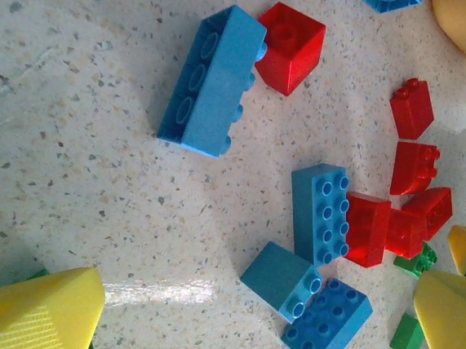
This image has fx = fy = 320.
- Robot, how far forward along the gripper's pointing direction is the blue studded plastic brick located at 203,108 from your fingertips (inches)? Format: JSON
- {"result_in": 2.4}
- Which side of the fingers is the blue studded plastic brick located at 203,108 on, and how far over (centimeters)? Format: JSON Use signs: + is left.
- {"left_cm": 2.3}
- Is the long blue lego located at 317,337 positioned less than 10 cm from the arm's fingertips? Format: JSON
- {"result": false}
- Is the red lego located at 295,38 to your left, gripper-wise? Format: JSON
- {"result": false}
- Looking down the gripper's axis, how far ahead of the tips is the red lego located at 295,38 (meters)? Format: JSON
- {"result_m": 0.110}
